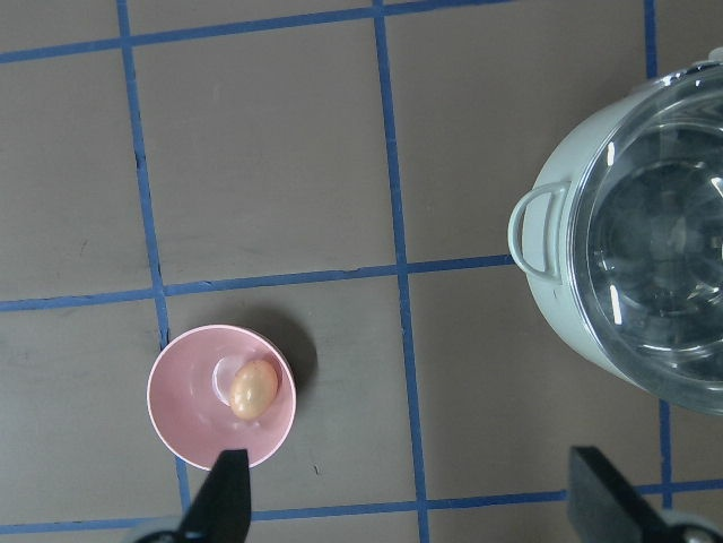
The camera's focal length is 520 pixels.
- the depth at the spot at pixel <36, 255>?
- 0.520 m from the camera.
- The spot at pixel <237, 87> and the spot at pixel <36, 255>: distance?
- 0.262 m
- Determine whether the spot at pixel <456, 134> is located at a distance greater than 0.31 m from the camera.
- Yep.
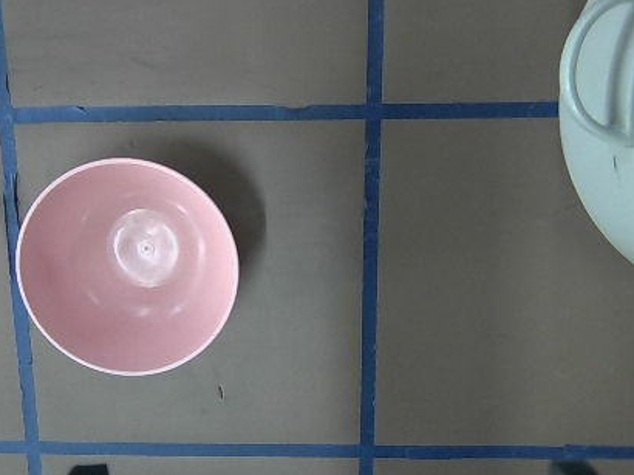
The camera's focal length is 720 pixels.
- the depth at the spot at pixel <467, 36>?
- 0.447 m from the camera.
- The spot at pixel <297, 356> and the spot at pixel <177, 345>: distance?
- 0.089 m
- Determine whether the spot at pixel <190, 324> is located at a distance greater than 0.8 m from the camera.
- Nope.
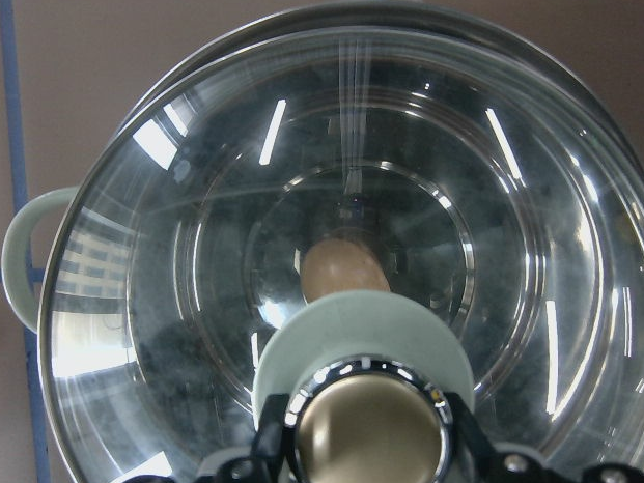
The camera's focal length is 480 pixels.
- the depth at the spot at pixel <426, 11>?
- 0.163 m from the camera.
- The spot at pixel <294, 185> and the spot at pixel <331, 91>: distance?
- 0.065 m
- Determine whether the spot at pixel <467, 328> is located at a distance greater than 0.2 m from the camera.
- Yep.
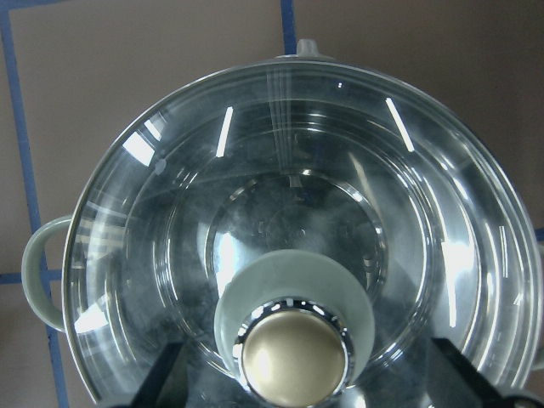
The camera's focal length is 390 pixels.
- the depth at the spot at pixel <420, 204>?
- 0.238 m from the camera.
- The spot at pixel <354, 81> and the spot at pixel <118, 17>: distance?
- 0.234 m
- Determine whether the spot at pixel <158, 176> is located at a distance greater than 0.11 m from the camera.
- Yep.
